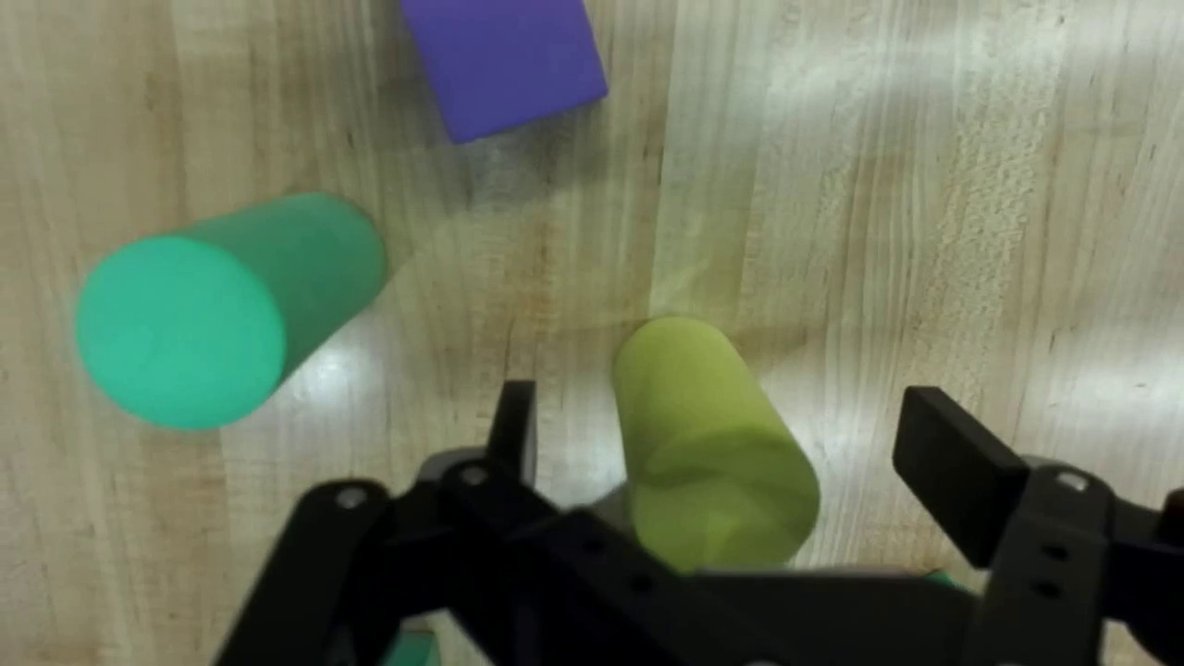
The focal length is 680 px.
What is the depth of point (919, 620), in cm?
8.6
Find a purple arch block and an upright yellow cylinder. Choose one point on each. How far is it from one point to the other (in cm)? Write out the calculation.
Purple arch block: at (508, 66), depth ~ 14.6 cm
Upright yellow cylinder: at (684, 393), depth ~ 14.8 cm
Gap across the image ~ 8.0 cm
Depth gap = 14.8 - 14.6 = 0.2 cm
Straight-line distance = sqrt(gap across the image**2 + depth gap**2) = sqrt(8.0**2 + 0.2**2) = 8.0 cm
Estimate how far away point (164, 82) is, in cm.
18.6
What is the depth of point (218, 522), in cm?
22.8
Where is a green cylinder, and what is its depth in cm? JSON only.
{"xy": [179, 334], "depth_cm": 12.6}
